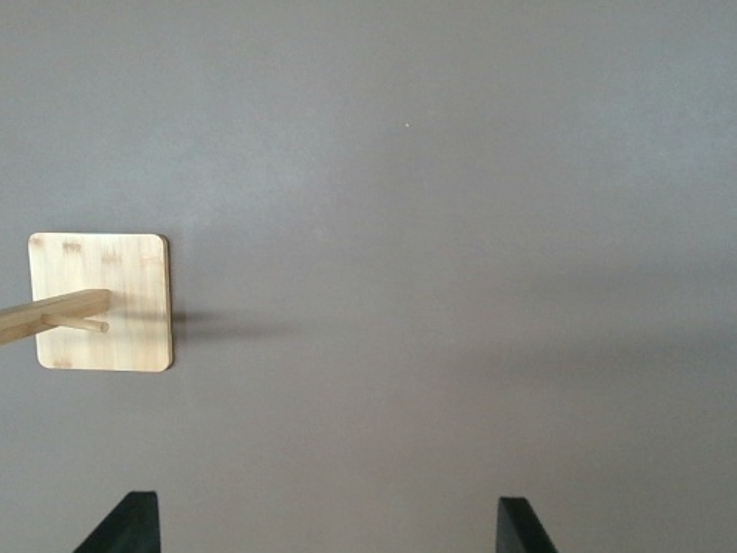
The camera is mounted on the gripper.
The distance between the camera and the point at 688,498 comes out to 25.8 inches.
The camera sees the point at 310,97 at a depth of 25.0 inches.
From the lens, the point at 628,117 is about 24.4 inches away.
